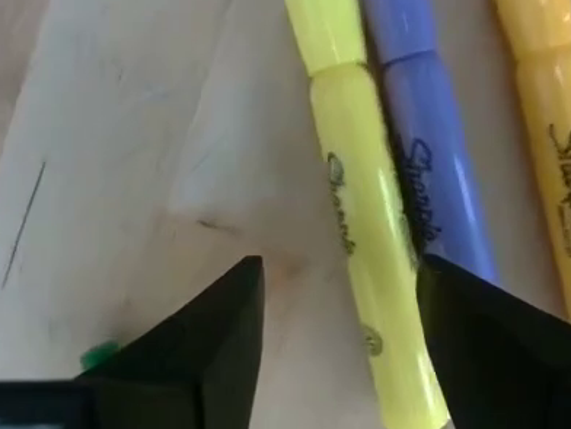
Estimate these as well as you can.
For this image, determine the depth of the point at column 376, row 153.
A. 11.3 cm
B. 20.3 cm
A.
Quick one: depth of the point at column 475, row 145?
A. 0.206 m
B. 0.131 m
B.
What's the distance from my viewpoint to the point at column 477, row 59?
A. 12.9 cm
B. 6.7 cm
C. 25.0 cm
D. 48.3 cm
A.
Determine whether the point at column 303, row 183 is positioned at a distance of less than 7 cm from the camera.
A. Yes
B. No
B.
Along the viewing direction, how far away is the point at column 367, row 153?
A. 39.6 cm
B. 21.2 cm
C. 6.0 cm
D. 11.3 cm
D.
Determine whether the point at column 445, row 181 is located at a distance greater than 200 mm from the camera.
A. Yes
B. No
B.
